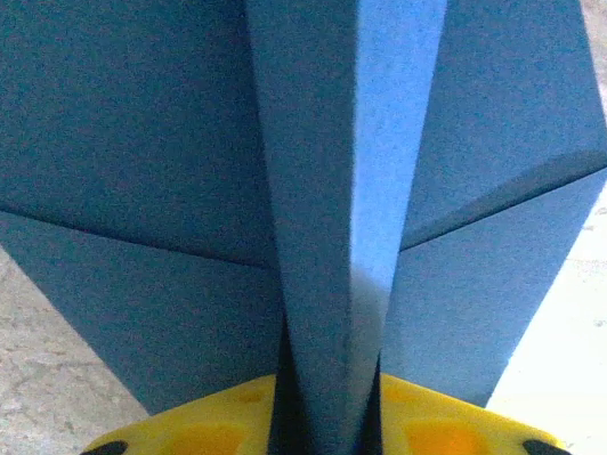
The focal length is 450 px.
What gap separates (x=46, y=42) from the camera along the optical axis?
78mm

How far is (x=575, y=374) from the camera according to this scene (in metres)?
0.092

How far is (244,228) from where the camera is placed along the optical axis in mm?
84

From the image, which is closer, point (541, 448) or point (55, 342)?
point (541, 448)

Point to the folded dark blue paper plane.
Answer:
(333, 161)

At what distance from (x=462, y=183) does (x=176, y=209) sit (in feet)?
0.174

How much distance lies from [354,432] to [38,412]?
0.069 m

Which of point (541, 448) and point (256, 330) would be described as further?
point (256, 330)

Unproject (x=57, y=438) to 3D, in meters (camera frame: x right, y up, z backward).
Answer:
(-0.052, -0.045, -0.095)

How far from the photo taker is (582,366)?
0.302 feet

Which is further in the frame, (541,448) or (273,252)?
(273,252)

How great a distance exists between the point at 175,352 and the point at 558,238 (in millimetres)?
78

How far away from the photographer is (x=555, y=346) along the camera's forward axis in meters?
0.091

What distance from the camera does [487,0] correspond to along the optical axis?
7.5 cm

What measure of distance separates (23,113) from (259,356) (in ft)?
0.203

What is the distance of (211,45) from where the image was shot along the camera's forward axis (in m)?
0.078

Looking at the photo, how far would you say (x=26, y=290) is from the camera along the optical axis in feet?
0.291

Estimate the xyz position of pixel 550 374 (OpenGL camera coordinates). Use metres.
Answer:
(0.052, -0.031, -0.092)
